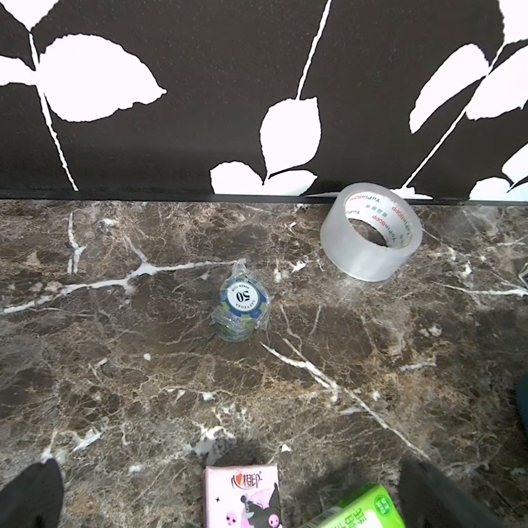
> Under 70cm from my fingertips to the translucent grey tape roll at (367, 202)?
yes
